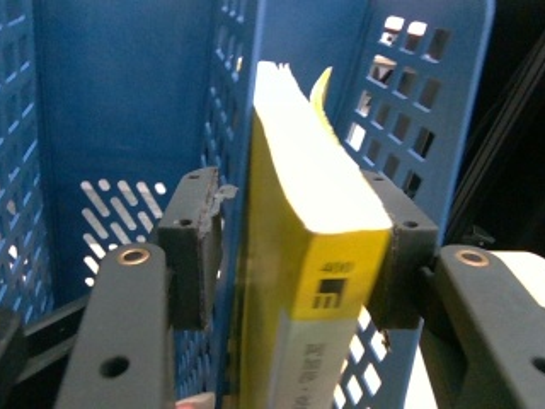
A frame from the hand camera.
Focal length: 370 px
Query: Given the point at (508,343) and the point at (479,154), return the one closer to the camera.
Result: The point at (508,343).
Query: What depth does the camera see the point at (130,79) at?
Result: 18.7 centimetres.
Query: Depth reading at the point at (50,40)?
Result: 16.8 centimetres.
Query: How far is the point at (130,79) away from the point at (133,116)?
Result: 2.0 centimetres.
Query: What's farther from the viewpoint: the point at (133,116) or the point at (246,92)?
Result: The point at (133,116).
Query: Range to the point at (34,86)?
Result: 16.5 centimetres.
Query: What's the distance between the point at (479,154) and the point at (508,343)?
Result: 157.9 centimetres.
